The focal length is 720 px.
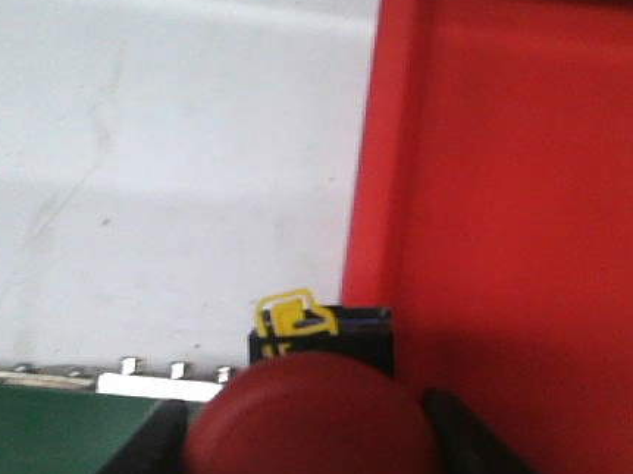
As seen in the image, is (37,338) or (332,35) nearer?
(37,338)

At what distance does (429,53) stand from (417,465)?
222mm

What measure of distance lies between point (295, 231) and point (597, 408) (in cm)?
13.0

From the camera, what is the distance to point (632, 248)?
0.282 meters

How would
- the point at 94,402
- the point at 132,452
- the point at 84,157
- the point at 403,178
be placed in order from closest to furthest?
the point at 132,452
the point at 94,402
the point at 403,178
the point at 84,157

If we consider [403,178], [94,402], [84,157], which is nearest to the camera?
[94,402]

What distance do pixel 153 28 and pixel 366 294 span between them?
142 millimetres

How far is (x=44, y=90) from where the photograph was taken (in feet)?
0.950

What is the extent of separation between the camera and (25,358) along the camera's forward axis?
270mm

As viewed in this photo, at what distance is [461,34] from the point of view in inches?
11.64

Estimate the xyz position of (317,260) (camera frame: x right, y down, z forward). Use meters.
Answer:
(0.001, 0.009, 0.280)

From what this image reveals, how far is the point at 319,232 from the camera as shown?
28.2 cm

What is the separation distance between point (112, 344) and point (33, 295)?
36mm

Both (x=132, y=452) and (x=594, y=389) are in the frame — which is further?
(x=594, y=389)

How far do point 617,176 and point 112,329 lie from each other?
0.204 m

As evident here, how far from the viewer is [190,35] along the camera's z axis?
0.295 m

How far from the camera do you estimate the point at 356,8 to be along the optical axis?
0.980 ft

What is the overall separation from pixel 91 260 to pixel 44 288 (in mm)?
20

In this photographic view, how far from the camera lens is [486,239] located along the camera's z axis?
28.1 centimetres

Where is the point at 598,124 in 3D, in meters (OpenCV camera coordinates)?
(0.111, -0.044, 0.290)

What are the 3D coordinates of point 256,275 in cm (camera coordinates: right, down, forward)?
(-2.3, 1.5, 27.8)

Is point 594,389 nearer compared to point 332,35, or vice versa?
point 594,389

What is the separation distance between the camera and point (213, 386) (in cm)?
20.4
